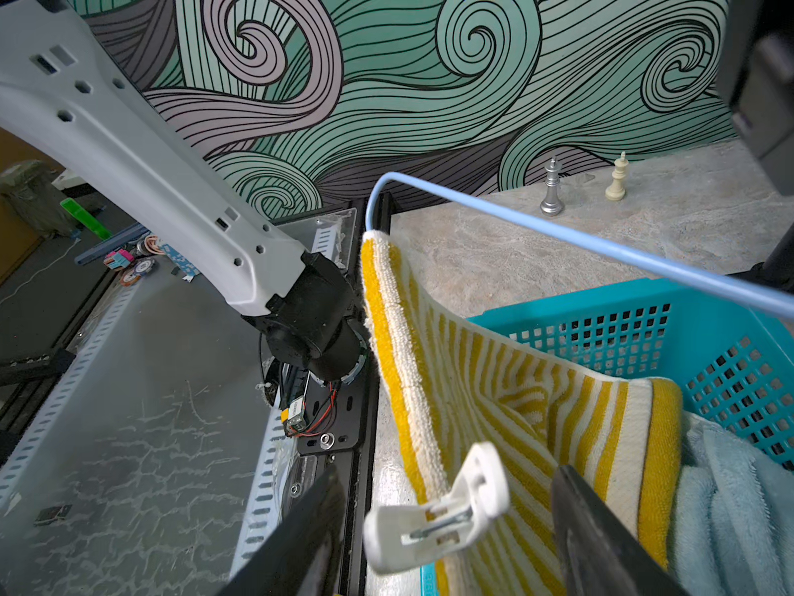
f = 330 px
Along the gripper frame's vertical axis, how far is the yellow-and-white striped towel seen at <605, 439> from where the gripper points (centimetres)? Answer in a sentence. The TCP, moving up or down in the gripper frame to center on the yellow-and-white striped towel seen at <605, 439>, needs to go 10.5 cm down.
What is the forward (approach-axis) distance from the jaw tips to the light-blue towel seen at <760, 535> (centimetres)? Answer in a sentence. The forward offset of the light-blue towel seen at <760, 535> from the gripper's fingertips along the tool axis is 3.9 cm.
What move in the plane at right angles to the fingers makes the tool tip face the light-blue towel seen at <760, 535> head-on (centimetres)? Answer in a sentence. To line the gripper up with the light-blue towel seen at <760, 535>, it should move 16.1 cm right and 8.9 cm down.
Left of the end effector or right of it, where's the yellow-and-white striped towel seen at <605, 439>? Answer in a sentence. Measured against the claw, the yellow-and-white striped towel seen at <605, 439> lies right.
